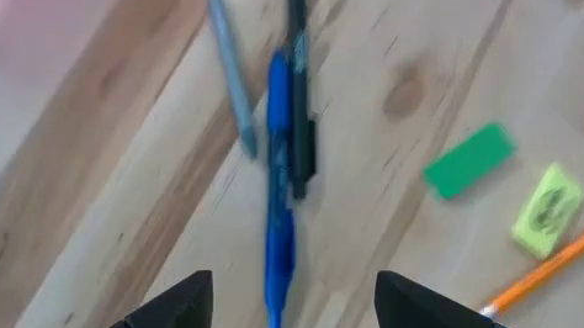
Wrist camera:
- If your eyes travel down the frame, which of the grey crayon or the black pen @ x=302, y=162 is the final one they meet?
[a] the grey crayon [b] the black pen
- b
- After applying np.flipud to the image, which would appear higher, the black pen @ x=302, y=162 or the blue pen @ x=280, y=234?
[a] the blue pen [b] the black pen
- a
